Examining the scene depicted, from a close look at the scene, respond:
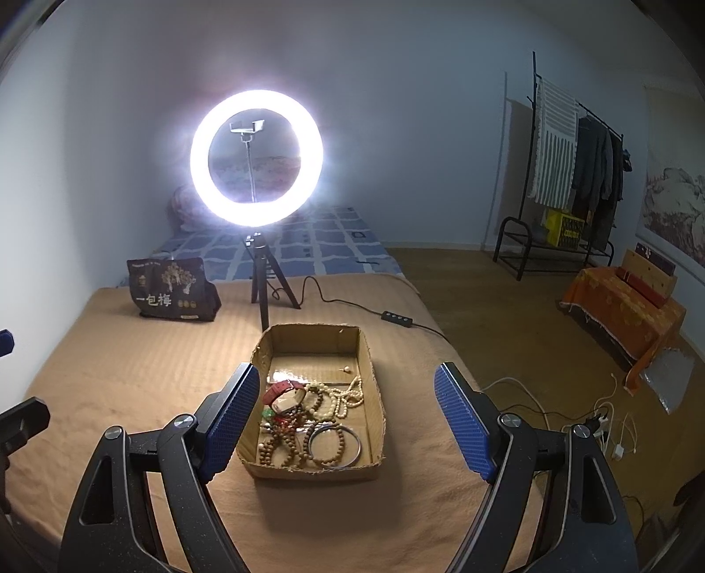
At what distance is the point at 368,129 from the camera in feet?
4.944

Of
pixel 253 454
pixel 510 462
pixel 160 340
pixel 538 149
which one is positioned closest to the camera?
pixel 510 462

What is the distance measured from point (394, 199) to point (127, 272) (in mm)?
1630

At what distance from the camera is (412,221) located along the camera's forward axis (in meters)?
1.868

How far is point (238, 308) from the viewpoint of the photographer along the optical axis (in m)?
0.605

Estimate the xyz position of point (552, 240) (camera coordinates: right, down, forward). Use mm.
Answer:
(1548, -396, 1588)

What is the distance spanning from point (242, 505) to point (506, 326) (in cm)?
128.3

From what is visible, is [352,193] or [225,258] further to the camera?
[352,193]

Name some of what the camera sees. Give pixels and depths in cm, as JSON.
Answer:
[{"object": "box", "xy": [374, 397], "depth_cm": 34.5}, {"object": "blanket", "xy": [132, 374], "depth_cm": 38.1}]

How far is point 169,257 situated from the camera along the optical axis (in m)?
0.901

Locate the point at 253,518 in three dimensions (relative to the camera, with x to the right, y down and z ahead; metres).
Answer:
(-0.110, 0.264, 0.222)

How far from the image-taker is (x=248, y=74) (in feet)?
3.845

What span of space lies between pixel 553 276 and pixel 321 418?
2139 mm

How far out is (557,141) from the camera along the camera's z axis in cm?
123.4

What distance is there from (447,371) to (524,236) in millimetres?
2105

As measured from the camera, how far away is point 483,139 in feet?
5.201

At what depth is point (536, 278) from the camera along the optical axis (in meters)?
1.608

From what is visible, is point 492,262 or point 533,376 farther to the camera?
point 492,262
